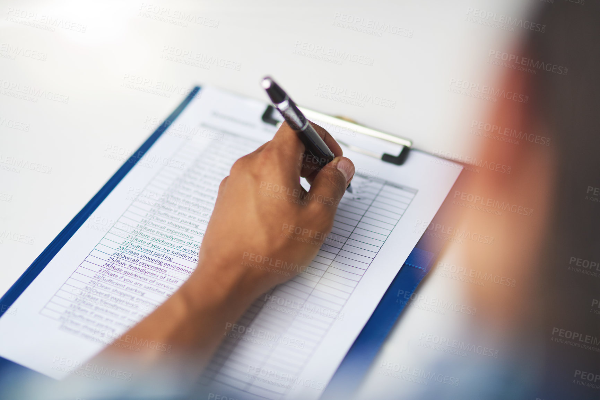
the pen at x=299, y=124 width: 1.1 cm
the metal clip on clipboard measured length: 12.9 cm
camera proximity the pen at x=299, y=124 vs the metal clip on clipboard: the pen
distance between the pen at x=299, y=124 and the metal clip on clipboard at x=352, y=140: 10.8 cm
